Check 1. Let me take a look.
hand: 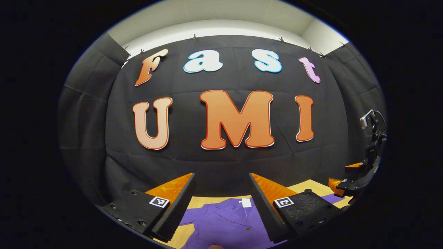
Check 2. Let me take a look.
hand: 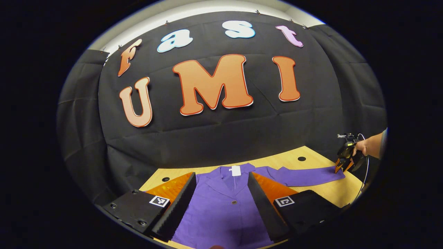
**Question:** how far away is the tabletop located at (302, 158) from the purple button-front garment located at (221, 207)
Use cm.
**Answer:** 58.9

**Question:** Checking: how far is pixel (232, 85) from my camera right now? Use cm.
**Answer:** 51.9

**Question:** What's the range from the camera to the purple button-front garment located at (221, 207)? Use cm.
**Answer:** 35.9

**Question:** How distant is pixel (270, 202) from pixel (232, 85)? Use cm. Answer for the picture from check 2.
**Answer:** 55.2

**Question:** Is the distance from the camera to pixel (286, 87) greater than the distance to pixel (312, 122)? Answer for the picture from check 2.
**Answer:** No.

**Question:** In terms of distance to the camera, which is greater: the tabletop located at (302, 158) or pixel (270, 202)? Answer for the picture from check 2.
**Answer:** tabletop located at (302, 158)

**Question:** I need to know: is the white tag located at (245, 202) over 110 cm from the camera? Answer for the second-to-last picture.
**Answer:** No.

